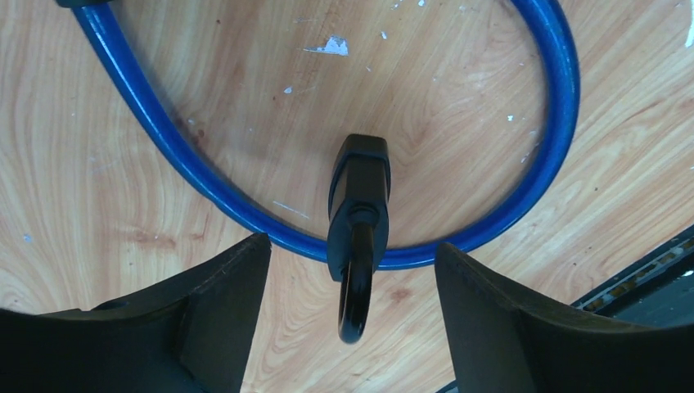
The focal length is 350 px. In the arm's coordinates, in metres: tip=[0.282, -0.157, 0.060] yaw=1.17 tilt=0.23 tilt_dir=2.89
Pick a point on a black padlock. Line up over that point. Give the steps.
Black padlock: pixel (360, 184)
Spot straight below the gripper: (351, 244)
Offset right in the image ≈ 0.003 m
Offset up in the image ≈ 0.023 m
Image right, in the arm's axes = (cos(yaw), sin(yaw)) = (cos(1.17), sin(1.17)) = (0.390, 0.921)
Image up, in the arm's axes = (-sin(yaw), cos(yaw)) = (-0.921, 0.390)
Move = offset right × image right + offset up × image up = 0.003 × (0.390, 0.921) + 0.023 × (-0.921, 0.390) = (-0.020, 0.012) m
Goal = tip + move = (0.282, -0.157) + (-0.020, 0.012) = (0.262, -0.145) m
Length of the move = √((-0.020)² + 0.012²) = 0.023 m
Lined up before the move (within 0.02 m)? 0.023 ≥ 0.02, so no
